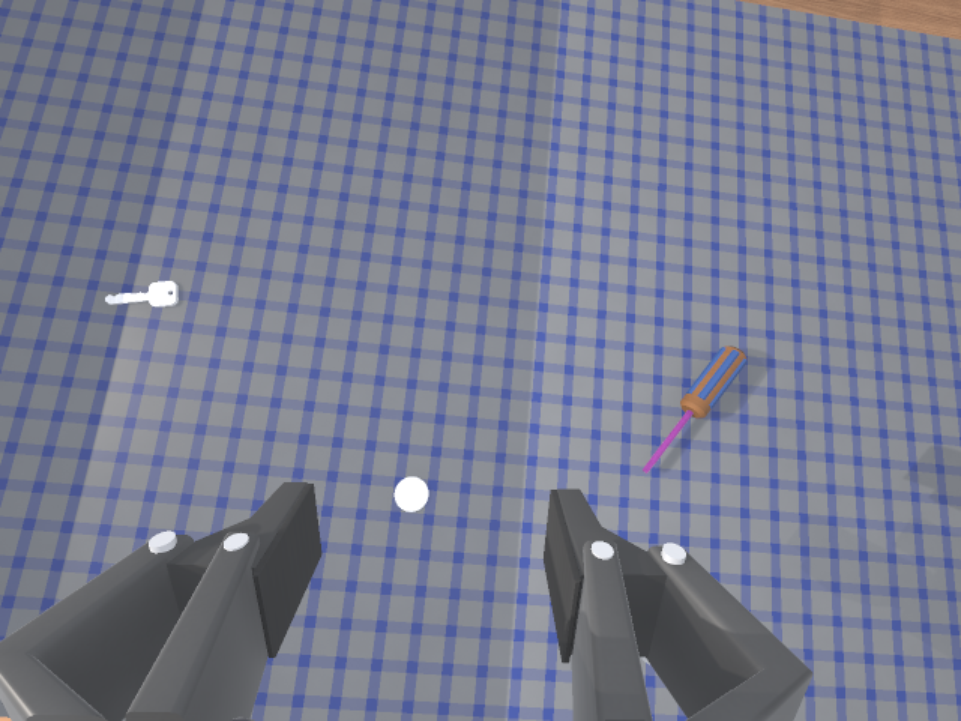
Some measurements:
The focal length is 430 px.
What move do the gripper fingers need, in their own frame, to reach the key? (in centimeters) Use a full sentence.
The displacement from the fingertips to the key in the end-effector frame is 23.7cm to the left, 1.7cm up and 23.2cm forward.

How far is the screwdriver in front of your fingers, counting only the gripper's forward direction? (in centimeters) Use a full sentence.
The gripper's remaining advance to be level with the screwdriver is 21.0cm.

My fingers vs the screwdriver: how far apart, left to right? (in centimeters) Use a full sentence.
The sideways correction needed to align the end effector with the screwdriver is 18.9cm to the right.

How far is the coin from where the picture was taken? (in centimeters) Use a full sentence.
The distance between the camera and the coin comes out to 32.1cm.

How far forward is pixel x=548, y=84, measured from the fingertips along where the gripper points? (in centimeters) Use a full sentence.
To be level with pixel x=548, y=84, the gripper must still advance 36.1cm.

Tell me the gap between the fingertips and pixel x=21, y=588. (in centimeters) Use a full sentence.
From the fingertips, the distance to pixel x=21, y=588 comes to 36.4cm.

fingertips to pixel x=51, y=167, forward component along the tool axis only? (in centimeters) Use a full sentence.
Projected onto the approach axis, the distance from the fingertips to pixel x=51, y=167 comes to 27.9cm.

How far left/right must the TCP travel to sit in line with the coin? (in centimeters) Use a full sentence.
The side-to-side move that centers the gripper on the coin is 3.8cm to the left.

